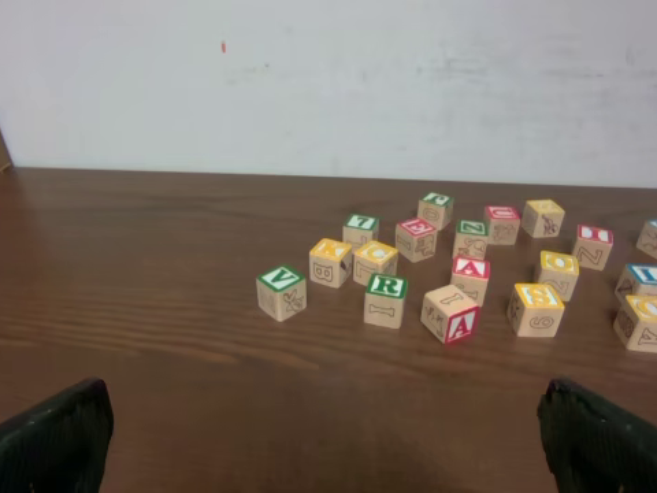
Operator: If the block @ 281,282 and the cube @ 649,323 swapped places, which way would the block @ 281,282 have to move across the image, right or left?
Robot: Right
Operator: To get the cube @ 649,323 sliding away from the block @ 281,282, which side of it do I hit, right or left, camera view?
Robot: Left
